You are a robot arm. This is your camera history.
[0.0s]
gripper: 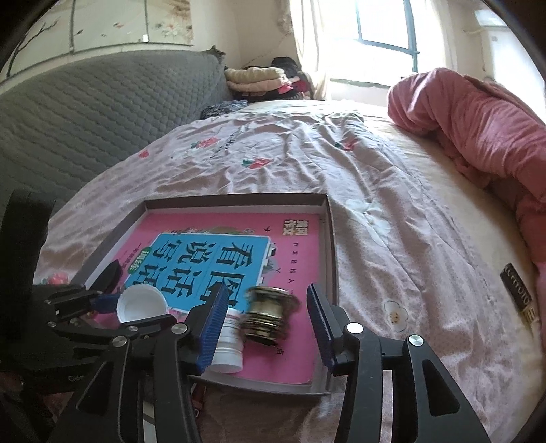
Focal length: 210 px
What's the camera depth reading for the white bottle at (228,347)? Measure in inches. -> 5.0
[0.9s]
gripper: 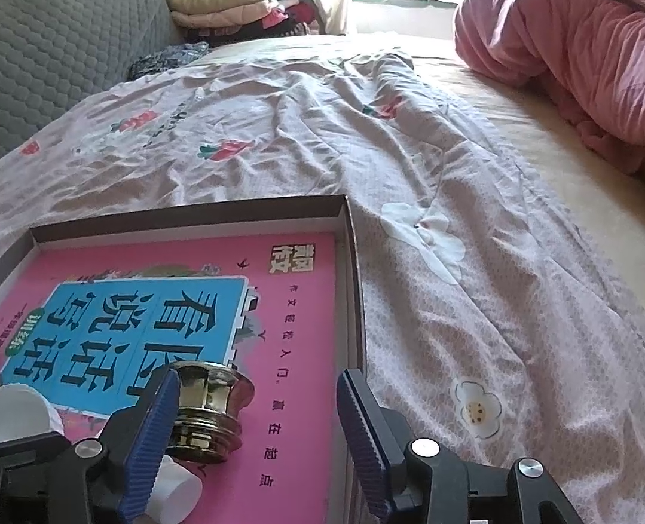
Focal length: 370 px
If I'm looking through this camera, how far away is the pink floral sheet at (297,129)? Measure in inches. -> 17.8
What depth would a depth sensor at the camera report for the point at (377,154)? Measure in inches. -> 15.5
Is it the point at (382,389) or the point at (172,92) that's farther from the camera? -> point at (172,92)
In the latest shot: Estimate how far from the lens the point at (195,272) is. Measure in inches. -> 9.8
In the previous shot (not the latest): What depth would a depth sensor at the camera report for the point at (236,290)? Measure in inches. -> 7.6
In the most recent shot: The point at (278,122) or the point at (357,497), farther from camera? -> point at (278,122)
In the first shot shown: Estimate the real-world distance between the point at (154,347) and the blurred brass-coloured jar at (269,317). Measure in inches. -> 3.6
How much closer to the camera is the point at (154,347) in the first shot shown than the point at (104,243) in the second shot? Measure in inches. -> 8.7
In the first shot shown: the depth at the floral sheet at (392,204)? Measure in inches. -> 10.7
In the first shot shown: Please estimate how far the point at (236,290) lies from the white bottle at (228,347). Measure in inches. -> 2.8
